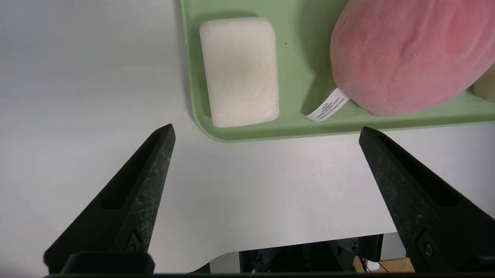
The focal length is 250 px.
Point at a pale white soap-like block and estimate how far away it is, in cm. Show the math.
Pixel: (238, 39)
Edges: (235, 18), (248, 124)
Size in pixels = √((248 − 235)² + (124 − 18)²) = 107 px
Actual size ≈ 8.6 cm
Depth = focal length × actual size ÷ size in pixels = 250 × 8.6 ÷ 107 = 20.1 cm
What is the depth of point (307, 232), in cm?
29.7
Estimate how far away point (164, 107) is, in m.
0.233
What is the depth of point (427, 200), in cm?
7.8
